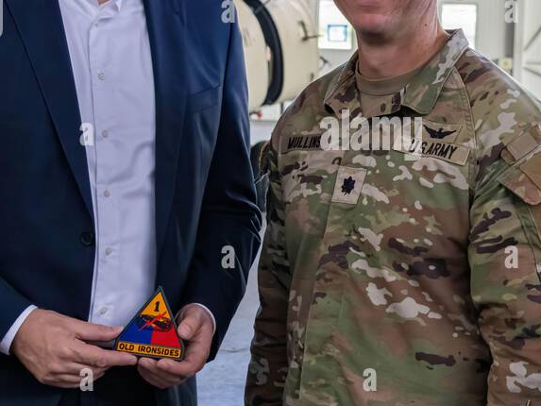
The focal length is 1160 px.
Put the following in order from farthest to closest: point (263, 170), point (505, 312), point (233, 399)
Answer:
1. point (233, 399)
2. point (263, 170)
3. point (505, 312)

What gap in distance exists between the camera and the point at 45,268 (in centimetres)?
217

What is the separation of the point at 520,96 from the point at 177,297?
760 millimetres

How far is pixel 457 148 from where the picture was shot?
1990 mm

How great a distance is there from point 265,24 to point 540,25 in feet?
45.7

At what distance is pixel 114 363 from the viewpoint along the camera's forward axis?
2.07 meters

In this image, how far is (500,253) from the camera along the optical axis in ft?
6.30

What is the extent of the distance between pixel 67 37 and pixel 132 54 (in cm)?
12

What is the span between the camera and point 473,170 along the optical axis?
78.0 inches

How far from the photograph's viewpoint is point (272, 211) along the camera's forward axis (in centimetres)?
228

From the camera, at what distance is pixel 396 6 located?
2017 millimetres

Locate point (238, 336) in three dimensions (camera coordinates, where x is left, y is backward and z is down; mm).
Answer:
(196, -7317, 832)

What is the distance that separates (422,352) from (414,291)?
107 mm

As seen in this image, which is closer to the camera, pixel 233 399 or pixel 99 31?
pixel 99 31

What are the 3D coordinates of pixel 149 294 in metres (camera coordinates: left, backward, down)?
(0.23, -2.26, 0.17)

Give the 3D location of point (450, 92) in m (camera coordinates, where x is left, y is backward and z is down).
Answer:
(-0.32, -2.06, -0.20)

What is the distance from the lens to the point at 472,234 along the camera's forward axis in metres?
1.96

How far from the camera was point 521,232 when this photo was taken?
1923 millimetres

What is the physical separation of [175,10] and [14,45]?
33 centimetres

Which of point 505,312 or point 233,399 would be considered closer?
point 505,312

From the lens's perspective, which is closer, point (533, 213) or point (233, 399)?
point (533, 213)

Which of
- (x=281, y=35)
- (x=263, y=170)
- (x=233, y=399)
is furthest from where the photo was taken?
(x=281, y=35)

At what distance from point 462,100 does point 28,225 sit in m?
0.82
